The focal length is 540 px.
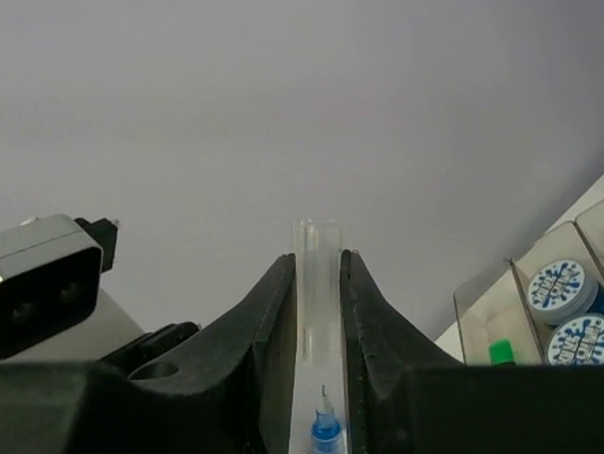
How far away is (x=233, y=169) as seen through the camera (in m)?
0.609

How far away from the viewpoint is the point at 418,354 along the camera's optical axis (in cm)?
8.1

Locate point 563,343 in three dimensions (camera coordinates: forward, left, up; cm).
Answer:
(43.9, -21.7, -9.7)

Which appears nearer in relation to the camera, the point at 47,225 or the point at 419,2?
the point at 47,225

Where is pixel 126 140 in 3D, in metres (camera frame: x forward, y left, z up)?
(0.582, 0.185, 0.092)

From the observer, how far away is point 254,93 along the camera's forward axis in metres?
0.589

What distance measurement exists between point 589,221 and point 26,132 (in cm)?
59.0

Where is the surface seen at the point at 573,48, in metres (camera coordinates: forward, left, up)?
(0.629, -0.333, 0.218)

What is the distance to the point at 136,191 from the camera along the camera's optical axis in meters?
0.598

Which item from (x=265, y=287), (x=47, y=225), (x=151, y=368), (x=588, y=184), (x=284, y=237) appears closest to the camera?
(x=151, y=368)

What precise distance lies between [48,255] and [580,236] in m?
0.508

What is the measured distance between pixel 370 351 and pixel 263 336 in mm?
19

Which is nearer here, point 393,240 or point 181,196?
point 181,196

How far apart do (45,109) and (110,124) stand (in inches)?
2.47

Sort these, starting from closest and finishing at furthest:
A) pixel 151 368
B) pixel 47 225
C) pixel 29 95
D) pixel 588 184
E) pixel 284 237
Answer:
1. pixel 151 368
2. pixel 47 225
3. pixel 29 95
4. pixel 284 237
5. pixel 588 184

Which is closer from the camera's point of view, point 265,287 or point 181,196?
point 265,287

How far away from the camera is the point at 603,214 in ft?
1.781

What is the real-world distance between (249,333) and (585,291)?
1.496 ft

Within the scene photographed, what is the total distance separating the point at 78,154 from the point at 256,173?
18.7 cm

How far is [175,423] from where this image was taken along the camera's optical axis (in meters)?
0.047

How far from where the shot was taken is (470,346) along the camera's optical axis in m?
0.590

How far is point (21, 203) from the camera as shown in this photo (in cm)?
58.3

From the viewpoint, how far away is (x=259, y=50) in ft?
1.893
